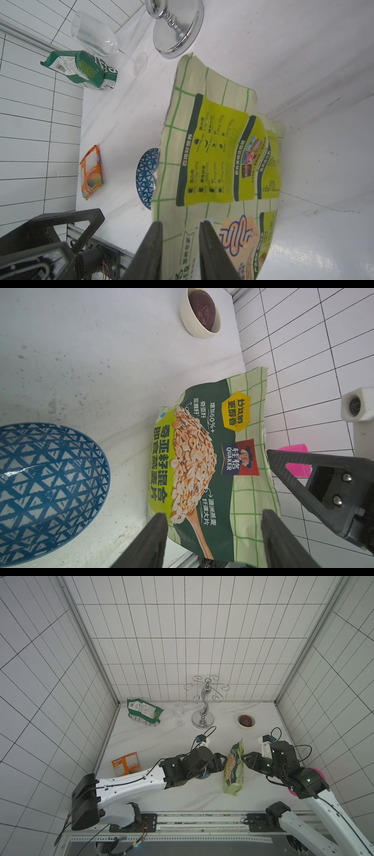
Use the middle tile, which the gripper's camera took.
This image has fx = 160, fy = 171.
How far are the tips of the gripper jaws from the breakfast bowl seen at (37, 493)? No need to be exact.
21 centimeters

